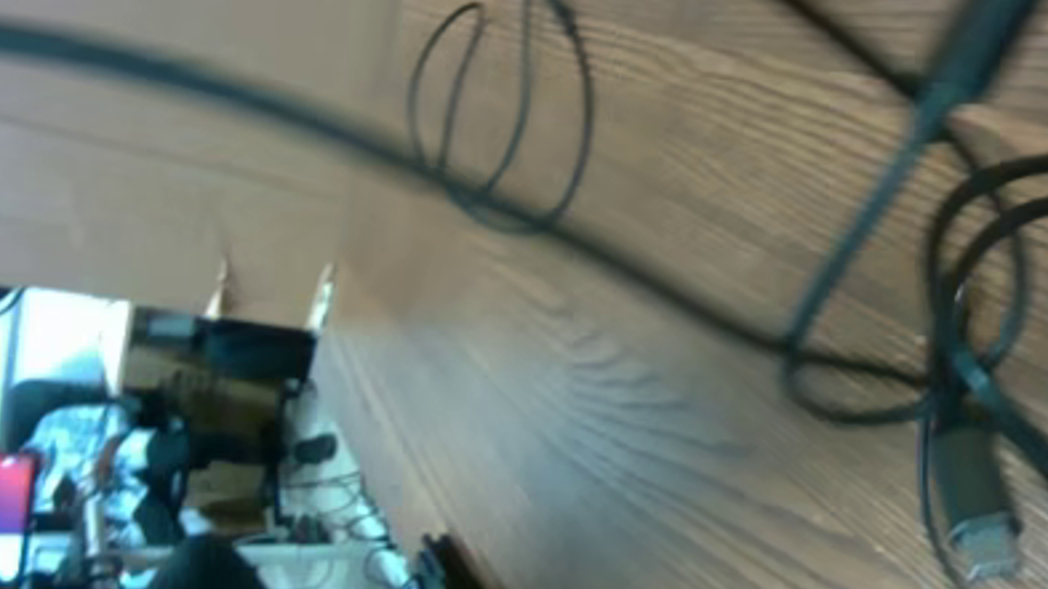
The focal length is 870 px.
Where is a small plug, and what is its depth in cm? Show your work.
Pixel: (969, 483)
Edge pixels: (953, 423), (997, 577)
Apparent size = sqrt((997 - 953)^2 + (577 - 423)^2) = 160 px
True size: about 5.5 cm
Distance = focal length * true size / apparent size = 870 * 5.5 / 160 = 29.9 cm
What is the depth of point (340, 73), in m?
0.84
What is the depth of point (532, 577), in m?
0.53
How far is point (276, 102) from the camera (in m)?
0.83
